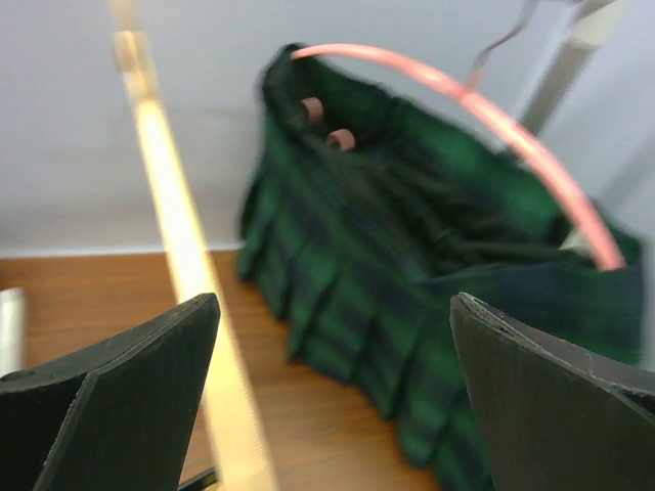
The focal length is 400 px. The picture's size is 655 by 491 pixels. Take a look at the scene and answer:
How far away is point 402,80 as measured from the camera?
1.654 feet

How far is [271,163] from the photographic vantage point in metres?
0.461

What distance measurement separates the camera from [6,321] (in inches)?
22.99

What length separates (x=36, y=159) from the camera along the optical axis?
537mm

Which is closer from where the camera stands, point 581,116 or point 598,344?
point 598,344

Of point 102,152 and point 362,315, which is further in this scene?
point 102,152

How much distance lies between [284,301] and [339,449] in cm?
22.3

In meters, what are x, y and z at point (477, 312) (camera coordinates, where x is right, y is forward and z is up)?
(0.043, 0.122, -0.018)

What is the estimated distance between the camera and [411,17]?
1.475 feet

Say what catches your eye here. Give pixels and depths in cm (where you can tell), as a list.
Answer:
- pink pegs (344, 139): 38.5 cm
- pink hanger (481, 103)
- cream hanger (184, 256)

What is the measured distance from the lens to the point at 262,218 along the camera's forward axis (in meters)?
0.527

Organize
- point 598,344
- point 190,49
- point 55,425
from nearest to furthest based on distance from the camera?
point 55,425 → point 598,344 → point 190,49

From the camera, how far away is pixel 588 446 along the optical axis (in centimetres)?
6.8

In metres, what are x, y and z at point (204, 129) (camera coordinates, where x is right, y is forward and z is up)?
(-0.177, 0.538, 0.164)

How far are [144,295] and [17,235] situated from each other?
22.3cm

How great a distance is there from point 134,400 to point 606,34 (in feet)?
1.005

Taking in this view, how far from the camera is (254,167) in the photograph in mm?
604

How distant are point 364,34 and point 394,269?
28.2 cm
